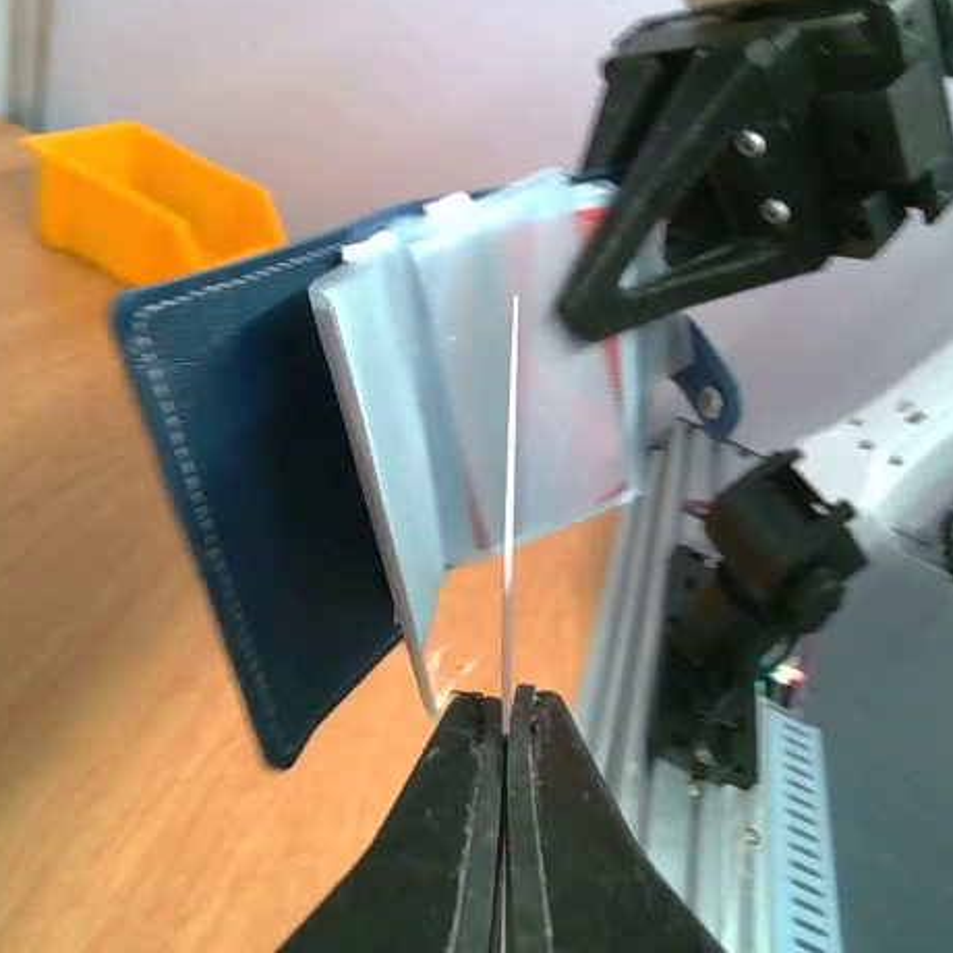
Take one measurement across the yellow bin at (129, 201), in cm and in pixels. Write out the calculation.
Actual span ≈ 16.7 cm
Edges: (38, 218), (253, 182)
Span in pixels = sqrt((253 - 38)^2 + (218 - 182)^2) = 218 px
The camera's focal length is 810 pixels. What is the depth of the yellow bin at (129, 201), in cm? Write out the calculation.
Distance from the camera = focal length * actual span / span in pixels = 810 * 16.7 / 218 = 62.1 cm
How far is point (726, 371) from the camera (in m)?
0.234
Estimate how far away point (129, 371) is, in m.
0.133
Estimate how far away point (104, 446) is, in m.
0.499
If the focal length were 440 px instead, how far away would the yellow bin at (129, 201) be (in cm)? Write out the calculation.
Distance from the camera = focal length * actual span / span in pixels = 440 * 16.7 / 218 = 33.7 cm
